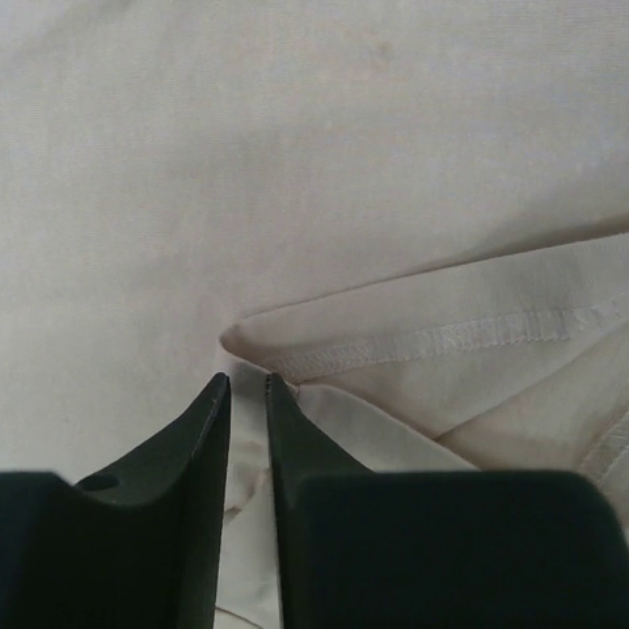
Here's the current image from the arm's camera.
Query: I want to know the distance between the gripper fingertips and the stitched hem @ (558, 324). In m, please.
Result: 0.091
Query: I want to know the distance between the gripper fingertips and the cloth @ (96, 189). In m, please.
Result: 0.080
